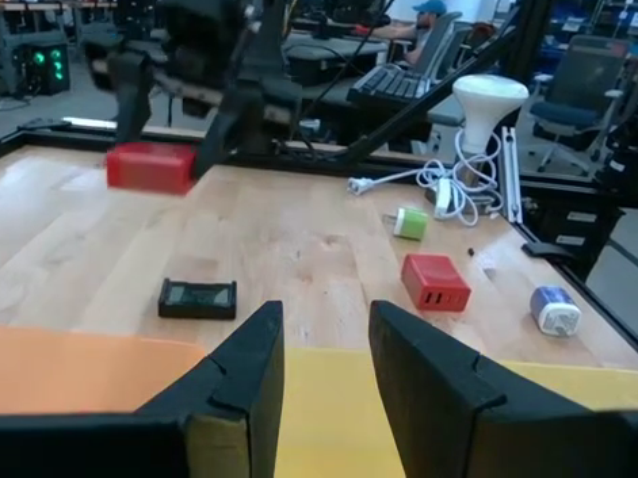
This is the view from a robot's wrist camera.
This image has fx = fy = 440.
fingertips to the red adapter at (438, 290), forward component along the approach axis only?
254 mm.
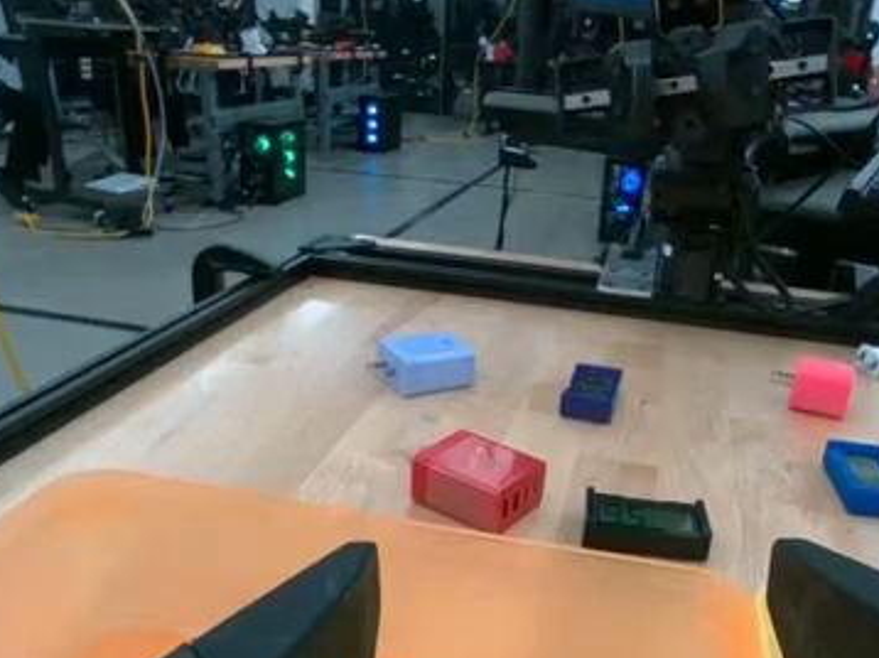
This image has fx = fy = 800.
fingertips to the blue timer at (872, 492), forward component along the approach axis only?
302 mm.
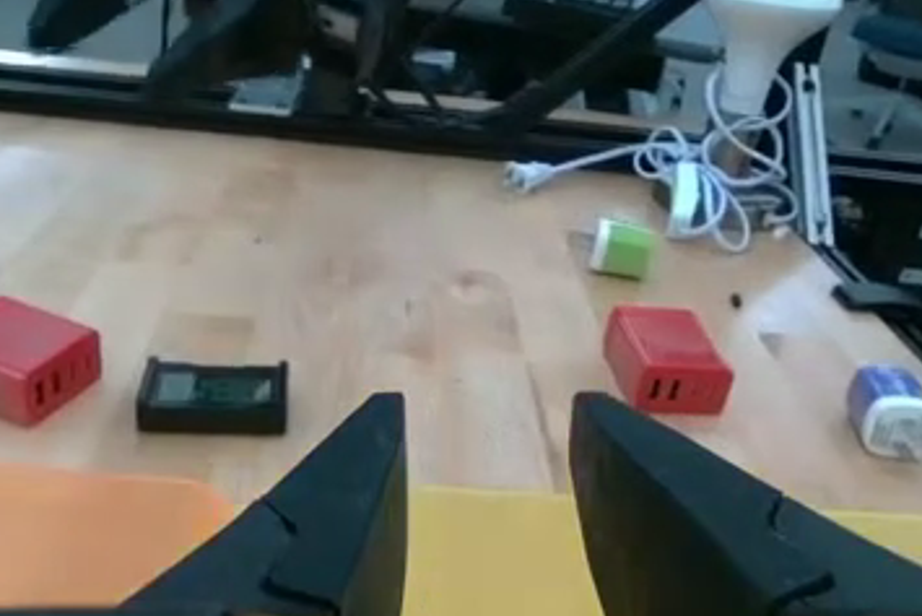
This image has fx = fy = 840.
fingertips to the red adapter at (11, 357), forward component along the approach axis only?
213 mm.
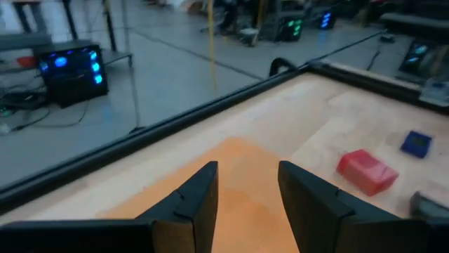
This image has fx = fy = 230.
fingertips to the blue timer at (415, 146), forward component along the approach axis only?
236 mm.
